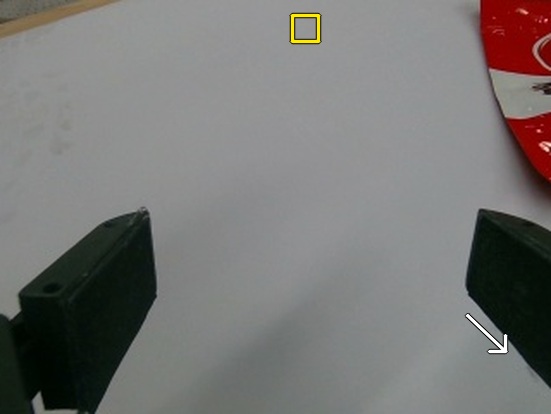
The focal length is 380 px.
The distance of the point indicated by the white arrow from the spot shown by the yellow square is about 27.0 cm.
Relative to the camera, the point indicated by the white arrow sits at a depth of 14.4 cm.
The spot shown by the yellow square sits 31.0 cm from the camera.
